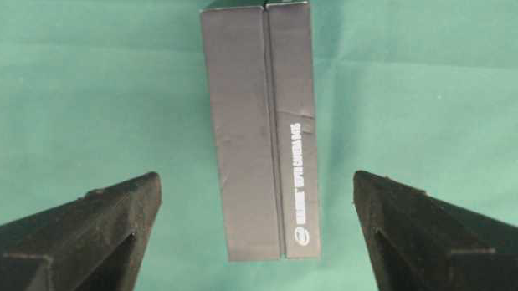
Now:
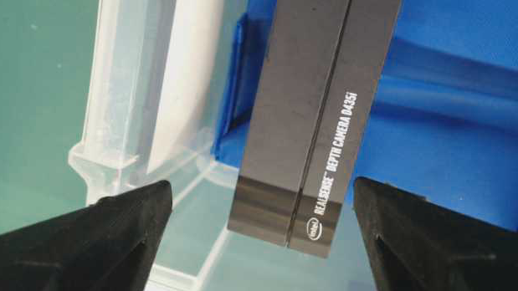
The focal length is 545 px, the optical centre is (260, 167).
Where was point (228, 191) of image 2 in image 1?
out of view
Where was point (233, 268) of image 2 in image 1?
out of view
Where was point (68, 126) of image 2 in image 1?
out of view
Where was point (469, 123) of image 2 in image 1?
out of view
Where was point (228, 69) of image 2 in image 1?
out of view
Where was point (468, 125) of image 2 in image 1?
out of view
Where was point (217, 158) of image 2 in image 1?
out of view
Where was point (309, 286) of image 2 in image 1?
out of view
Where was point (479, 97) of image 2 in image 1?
out of view
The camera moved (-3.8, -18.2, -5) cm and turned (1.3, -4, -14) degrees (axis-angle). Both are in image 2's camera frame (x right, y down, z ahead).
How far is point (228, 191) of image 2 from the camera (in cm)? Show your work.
In image 1: out of view, so can't triangulate
Depth: about 34.3 cm
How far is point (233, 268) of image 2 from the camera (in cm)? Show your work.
In image 1: out of view, so can't triangulate
Depth: about 26.6 cm
